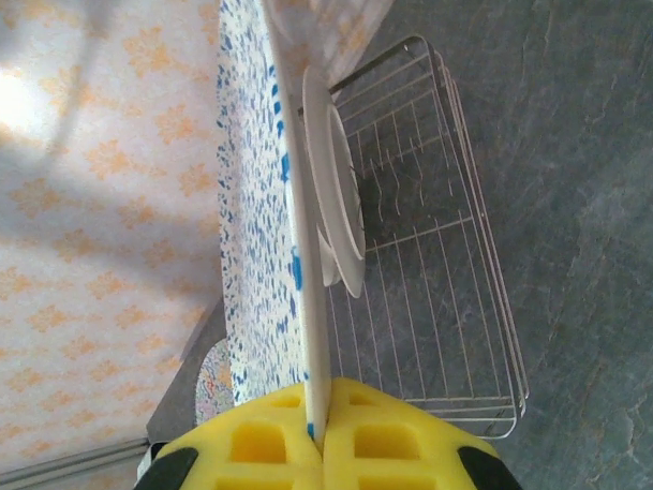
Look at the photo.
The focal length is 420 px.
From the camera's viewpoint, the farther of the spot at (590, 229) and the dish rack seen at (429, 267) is the dish rack seen at (429, 267).
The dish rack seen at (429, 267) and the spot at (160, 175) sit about 384 millimeters from each other.
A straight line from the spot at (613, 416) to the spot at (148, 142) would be 596 millimeters long.
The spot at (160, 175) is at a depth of 579 millimeters.
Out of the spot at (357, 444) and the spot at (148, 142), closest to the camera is the spot at (357, 444).
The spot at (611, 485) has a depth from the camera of 385 millimeters.
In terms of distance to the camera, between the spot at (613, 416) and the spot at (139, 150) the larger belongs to the spot at (139, 150).
